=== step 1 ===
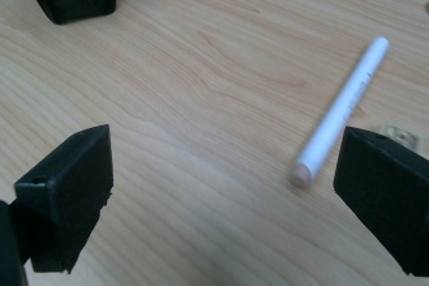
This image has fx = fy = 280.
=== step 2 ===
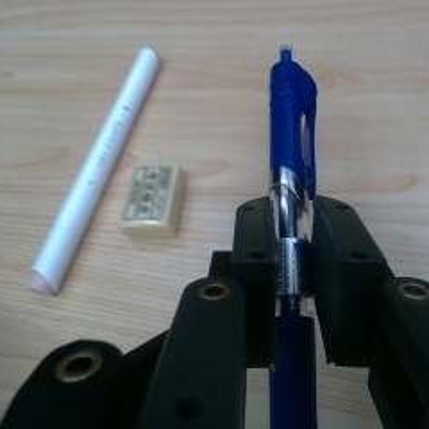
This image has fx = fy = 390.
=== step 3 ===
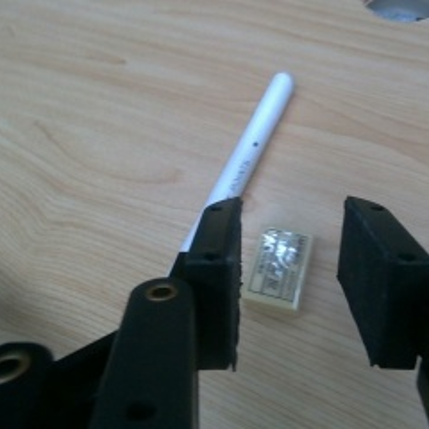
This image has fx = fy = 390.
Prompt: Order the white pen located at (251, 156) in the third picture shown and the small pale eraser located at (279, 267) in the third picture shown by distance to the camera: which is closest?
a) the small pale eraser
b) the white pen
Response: a

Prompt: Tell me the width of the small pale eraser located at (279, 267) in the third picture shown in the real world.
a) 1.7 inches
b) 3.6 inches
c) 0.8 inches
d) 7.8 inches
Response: c

